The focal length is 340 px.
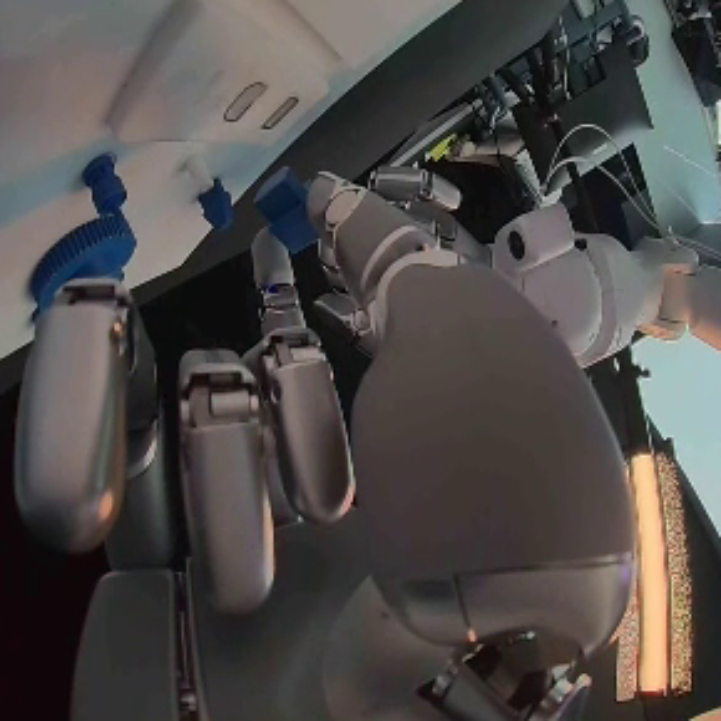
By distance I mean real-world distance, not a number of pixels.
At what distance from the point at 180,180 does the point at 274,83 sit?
0.234ft

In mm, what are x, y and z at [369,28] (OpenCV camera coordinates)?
(5, -132, 133)

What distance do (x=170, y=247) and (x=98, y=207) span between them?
0.145m

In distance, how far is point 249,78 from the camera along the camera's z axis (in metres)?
0.109

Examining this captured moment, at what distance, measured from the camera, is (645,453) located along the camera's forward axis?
1.648ft

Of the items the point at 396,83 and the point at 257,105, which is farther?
the point at 396,83

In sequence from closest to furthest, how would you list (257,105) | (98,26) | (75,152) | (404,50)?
1. (98,26)
2. (75,152)
3. (257,105)
4. (404,50)

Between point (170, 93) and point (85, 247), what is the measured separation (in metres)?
0.075

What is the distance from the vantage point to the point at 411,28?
0.536 ft

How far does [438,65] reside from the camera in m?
0.283

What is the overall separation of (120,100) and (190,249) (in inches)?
8.32

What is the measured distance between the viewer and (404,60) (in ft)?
0.727

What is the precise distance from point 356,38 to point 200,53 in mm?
91

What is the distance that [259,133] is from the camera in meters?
0.156

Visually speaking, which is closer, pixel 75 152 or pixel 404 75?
pixel 75 152

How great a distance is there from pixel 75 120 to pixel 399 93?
30.3 centimetres

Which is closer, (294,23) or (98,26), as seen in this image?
(98,26)

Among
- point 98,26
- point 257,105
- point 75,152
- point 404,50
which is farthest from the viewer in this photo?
point 404,50

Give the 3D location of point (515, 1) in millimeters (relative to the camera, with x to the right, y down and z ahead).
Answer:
(151, -269, 221)

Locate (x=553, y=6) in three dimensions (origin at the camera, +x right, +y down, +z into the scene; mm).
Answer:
(248, -351, 281)

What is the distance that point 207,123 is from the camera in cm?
11.7

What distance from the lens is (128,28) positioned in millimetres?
59

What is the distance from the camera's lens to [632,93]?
2.940 feet
